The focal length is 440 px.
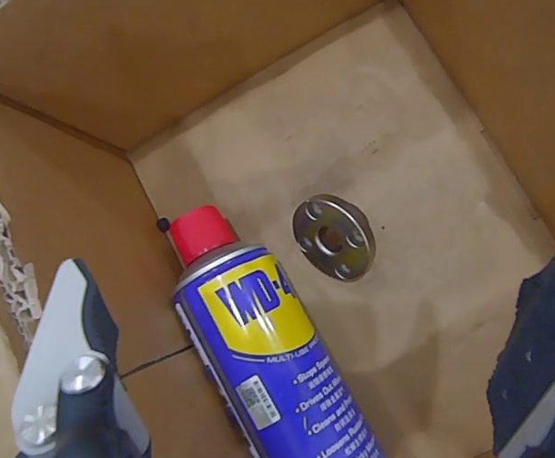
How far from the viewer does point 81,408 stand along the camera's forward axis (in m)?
0.08

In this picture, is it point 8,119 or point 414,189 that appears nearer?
point 8,119

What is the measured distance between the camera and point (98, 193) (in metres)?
0.26

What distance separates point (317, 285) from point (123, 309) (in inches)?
4.77

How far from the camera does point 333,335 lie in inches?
10.96

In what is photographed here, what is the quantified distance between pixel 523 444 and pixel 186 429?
168mm

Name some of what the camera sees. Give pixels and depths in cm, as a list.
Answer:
- round metal flange (335, 234): 25.8 cm

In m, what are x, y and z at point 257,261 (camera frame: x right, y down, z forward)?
(-0.012, 0.019, 0.242)

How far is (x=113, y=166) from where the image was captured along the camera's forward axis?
29.1cm

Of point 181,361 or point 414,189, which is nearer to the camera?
point 181,361

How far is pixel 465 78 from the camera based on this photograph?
0.26 metres

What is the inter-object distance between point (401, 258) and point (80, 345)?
215mm

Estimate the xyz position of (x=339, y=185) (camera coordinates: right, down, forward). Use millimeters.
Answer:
(40, -28, 286)

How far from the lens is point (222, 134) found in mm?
308

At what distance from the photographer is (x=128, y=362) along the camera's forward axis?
198mm

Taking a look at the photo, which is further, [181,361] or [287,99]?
[287,99]

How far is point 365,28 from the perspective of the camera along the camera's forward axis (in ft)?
0.95

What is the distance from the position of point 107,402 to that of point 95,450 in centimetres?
1.3
